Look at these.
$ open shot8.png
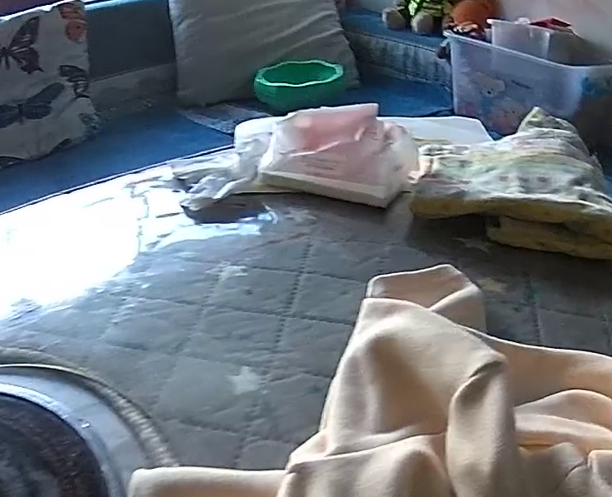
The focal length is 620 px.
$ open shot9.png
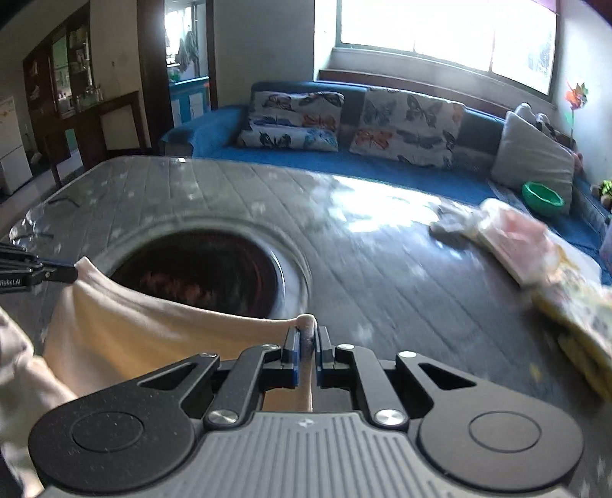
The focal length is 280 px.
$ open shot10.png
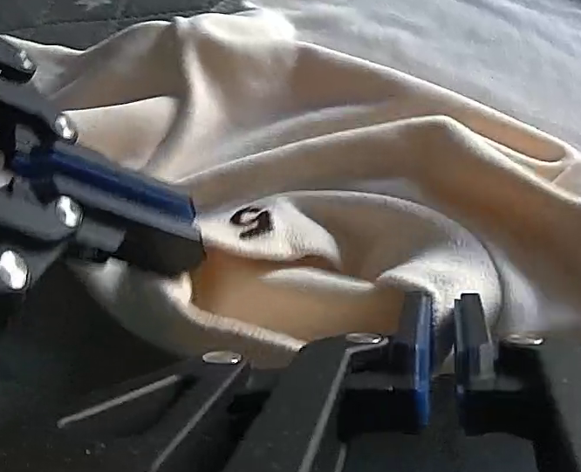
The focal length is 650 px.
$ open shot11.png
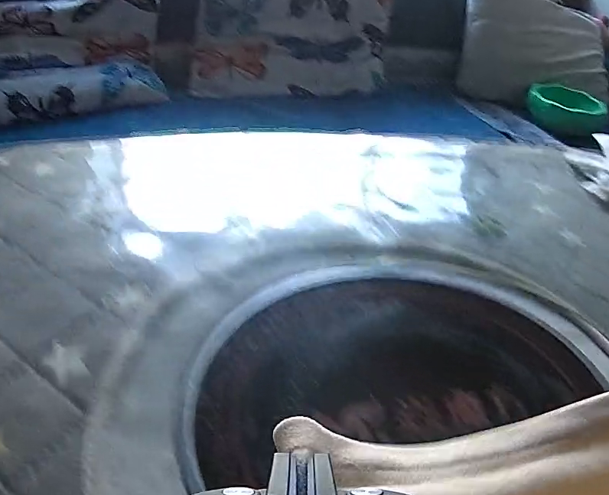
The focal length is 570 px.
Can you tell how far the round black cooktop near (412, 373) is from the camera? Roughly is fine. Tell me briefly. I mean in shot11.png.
About 29 cm from the camera.

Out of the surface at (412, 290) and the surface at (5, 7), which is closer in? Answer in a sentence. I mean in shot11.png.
The nearer one is the surface at (412, 290).

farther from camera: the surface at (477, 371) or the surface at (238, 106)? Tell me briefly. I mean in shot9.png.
The surface at (238, 106), by depth.

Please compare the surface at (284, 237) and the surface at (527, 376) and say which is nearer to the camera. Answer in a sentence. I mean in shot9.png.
The surface at (527, 376) is closer.

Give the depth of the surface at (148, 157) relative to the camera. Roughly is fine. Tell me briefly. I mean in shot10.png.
Somewhere near 26 cm.

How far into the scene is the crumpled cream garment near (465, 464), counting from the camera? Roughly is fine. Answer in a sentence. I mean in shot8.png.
The crumpled cream garment near (465, 464) sits about 22 cm away.

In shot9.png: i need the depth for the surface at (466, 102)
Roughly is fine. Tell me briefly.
Looks like 156 cm.

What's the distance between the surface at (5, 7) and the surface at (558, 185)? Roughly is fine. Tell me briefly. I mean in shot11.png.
~163 cm

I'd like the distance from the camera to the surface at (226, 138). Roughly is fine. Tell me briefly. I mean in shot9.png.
About 154 cm.

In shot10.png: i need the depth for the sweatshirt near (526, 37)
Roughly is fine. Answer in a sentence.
I'd say 31 cm.

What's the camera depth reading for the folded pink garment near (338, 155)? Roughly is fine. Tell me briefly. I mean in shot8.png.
Maybe 52 cm.

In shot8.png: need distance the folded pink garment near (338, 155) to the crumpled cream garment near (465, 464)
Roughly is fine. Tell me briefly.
Somewhere around 35 cm.

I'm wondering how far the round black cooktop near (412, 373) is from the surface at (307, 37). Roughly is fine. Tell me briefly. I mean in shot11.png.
About 156 cm, straight-line.

